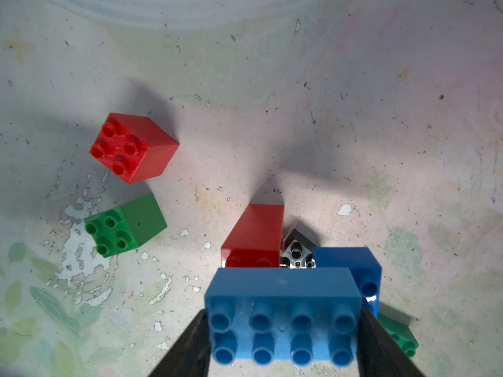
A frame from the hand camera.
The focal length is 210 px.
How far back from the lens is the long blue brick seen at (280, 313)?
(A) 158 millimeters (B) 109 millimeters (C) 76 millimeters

(C) 76 millimeters

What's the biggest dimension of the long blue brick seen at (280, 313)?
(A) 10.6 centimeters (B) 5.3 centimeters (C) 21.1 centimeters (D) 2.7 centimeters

(B) 5.3 centimeters

